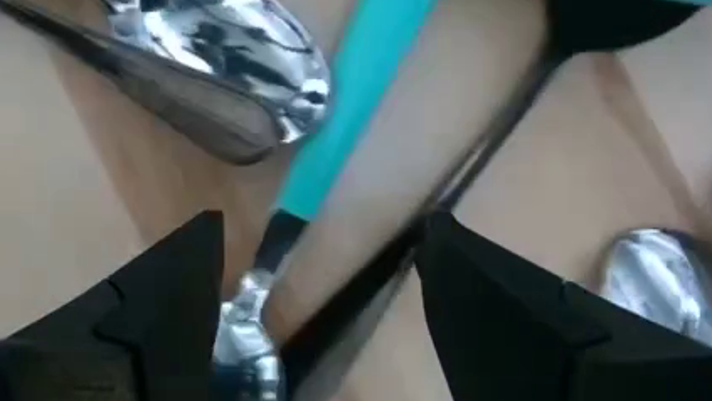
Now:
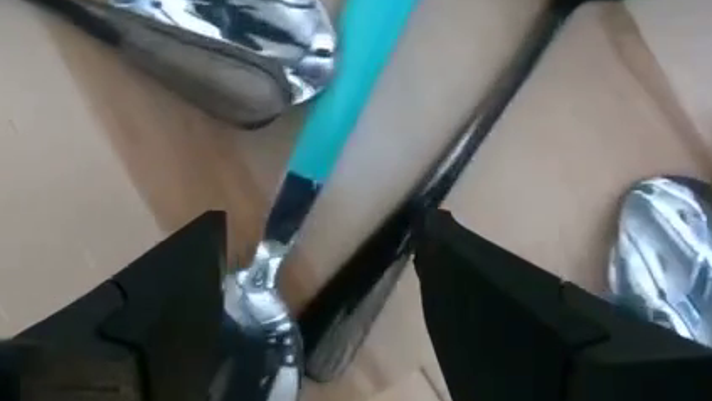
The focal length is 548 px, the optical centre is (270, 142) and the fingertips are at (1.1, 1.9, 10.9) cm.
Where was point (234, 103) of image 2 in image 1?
[228, 136]
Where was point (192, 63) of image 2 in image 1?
[189, 96]
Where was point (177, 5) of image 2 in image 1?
[176, 42]
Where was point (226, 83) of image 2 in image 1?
[221, 116]
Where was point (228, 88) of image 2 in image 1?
[223, 121]
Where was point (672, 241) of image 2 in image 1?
[657, 291]
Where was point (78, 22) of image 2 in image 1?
[80, 52]
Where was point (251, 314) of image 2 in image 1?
[233, 346]
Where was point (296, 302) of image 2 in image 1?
[280, 335]
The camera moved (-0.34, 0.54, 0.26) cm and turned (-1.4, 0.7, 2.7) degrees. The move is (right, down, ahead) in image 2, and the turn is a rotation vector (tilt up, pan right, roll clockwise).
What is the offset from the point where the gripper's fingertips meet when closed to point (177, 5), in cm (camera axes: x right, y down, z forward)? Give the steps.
Same point in image 1: (176, 42)
Lens distortion: small
Corrected for the turn = (176, 42) rotated by (1.4, -0.7, -2.7) degrees = (164, 33)
Disparity in y = 33 - 5 = 28 px
Pixels from centre = 33 - 142 = -109 px
Depth = (focal length × move down - pixels from centre × move ahead) / disparity = (548 × 0.54 - (-109) × 0.26) / 28 = (295.92 - (-28.34)) / 28 = 324.26 / 28 = 11.6 cm
Right of the camera = (x - centre x) × depth / focal length = (177 - 270) × 11.6 / 548 = -2.0 cm
Down from the camera = (y - centre y) × depth / focal length = (5 - 142) × 11.6 / 548 = -2.9 cm
From the fingertips = (right, down, depth) - fingertips = (-2.0, -2.9, 11.6) - (1.1, 1.9, 10.9) = (-3.1, -4.8, 0.7) cm
Between the fingers? no
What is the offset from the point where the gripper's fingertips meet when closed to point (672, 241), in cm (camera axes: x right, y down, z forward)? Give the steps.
Same point in image 1: (657, 291)
Lens distortion: small
Corrected for the turn = (657, 291) rotated by (1.4, -0.7, -2.7) degrees = (651, 258)
Disparity in x = 651 - 672 = -21 px
Pixels from centre = 651 - 270 = 381 px
Depth = (focal length × move right - pixels from centre × move ahead) / disparity = (548 × (-0.34) - 381 × 0.26) / (-21) = (-186.32 - 99.06) / (-21) = -285.38 / (-21) = 13.6 cm
Right of the camera = (x - centre x) × depth / focal length = (672 - 270) × 13.6 / 548 = 10.0 cm
Down from the camera = (y - centre y) × depth / focal length = (241 - 142) × 13.6 / 548 = 2.5 cm
From the fingertips = (right, down, depth) - fingertips = (10.0, 2.5, 13.6) - (1.1, 1.9, 10.9) = (8.9, 0.6, 2.7) cm
Between the fingers? no
